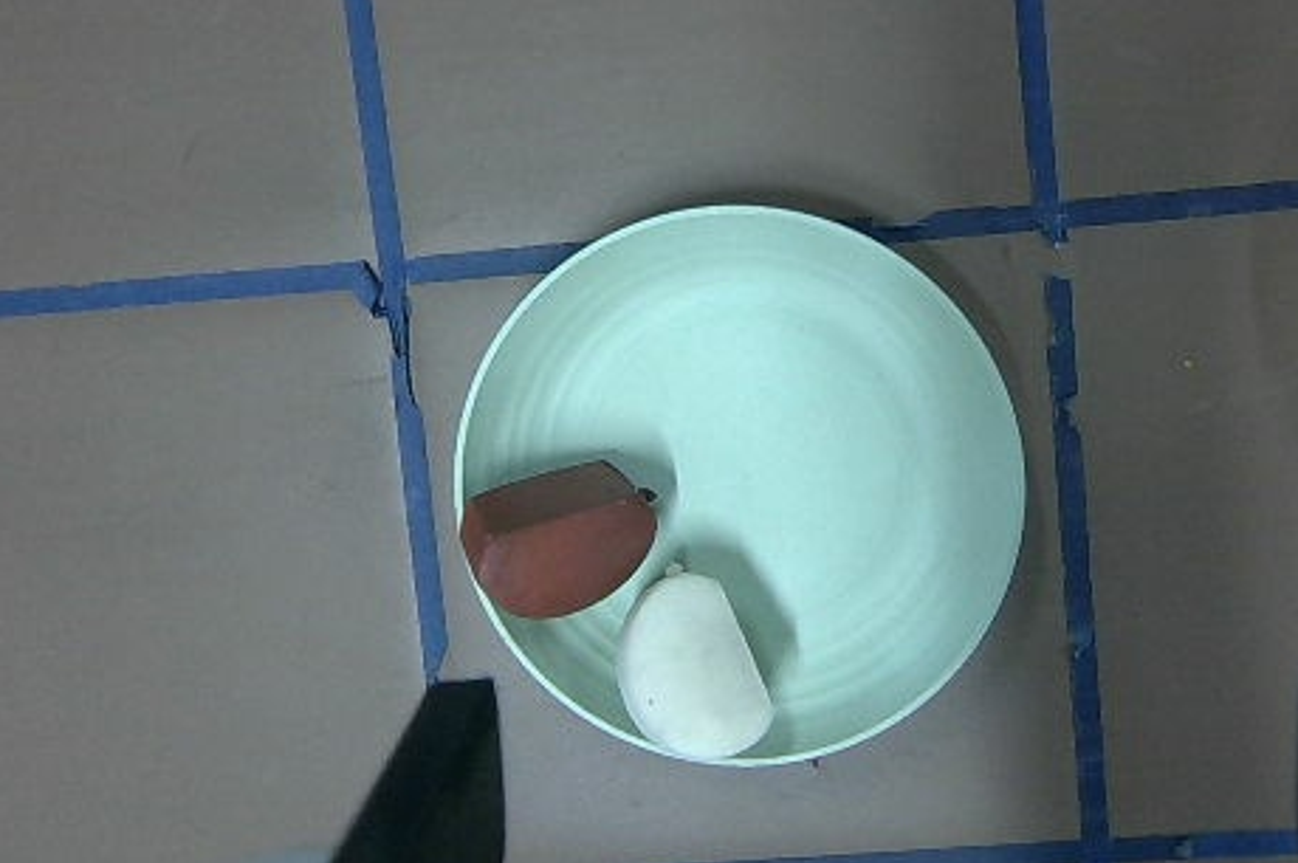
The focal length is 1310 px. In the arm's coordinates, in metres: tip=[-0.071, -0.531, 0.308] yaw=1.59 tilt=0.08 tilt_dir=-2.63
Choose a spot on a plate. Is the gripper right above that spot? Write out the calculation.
Plate: pixel (811, 407)
Where the gripper would land: (866, 365)
Gap right in the image ~ -0.020 m
Gap up in the image ~ -0.016 m
Image right, in the arm's axes = (cos(yaw), sin(yaw)) = (cos(1.59), sin(1.59)) = (-0.019, 1.000)
Image up, in the arm's axes = (-sin(yaw), cos(yaw)) = (-1.000, -0.019)
Move = gap right * image right + gap up * image up = -0.020 * (-0.019, 1.000) + (-0.016) * (-1.000, -0.019) = (0.016, -0.020) m
Goal = tip + move = (-0.071, -0.531) + (0.016, -0.020) = (-0.055, -0.551) m
Length of the move = sqrt(0.016**2 + (-0.020)**2) = 0.026 m
Lined up (within 0.02 m)? 0.026 >= 0.02, so no
